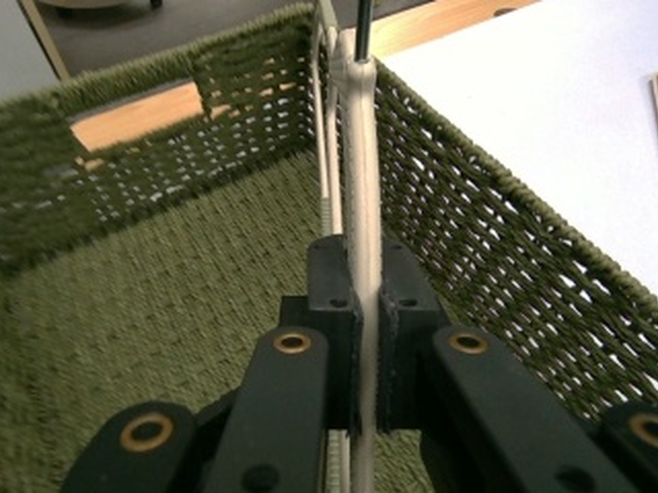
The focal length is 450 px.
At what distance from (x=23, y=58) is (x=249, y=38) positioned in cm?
121.0

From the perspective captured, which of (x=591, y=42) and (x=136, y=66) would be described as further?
(x=591, y=42)

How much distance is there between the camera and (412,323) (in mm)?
73

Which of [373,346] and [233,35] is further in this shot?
[233,35]

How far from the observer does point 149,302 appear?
29.2 centimetres

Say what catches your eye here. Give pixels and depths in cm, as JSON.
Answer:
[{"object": "woven floor", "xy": [171, 298], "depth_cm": 29.5}]

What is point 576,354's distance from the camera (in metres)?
0.225

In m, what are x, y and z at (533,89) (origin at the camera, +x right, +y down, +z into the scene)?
(0.205, -0.158, 0.456)

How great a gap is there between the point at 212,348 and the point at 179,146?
143 millimetres

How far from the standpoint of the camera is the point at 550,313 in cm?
22.8

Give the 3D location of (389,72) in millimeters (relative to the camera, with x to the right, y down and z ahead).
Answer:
(35, -100, 258)

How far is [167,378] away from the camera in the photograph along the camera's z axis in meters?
0.265

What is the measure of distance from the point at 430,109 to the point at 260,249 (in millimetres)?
151

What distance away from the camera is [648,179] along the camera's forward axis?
1.274ft

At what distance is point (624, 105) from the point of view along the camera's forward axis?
1.467ft

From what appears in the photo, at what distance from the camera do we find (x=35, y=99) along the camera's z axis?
23.7cm

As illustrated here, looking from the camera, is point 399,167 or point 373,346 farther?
point 399,167

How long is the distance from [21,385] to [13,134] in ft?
0.464
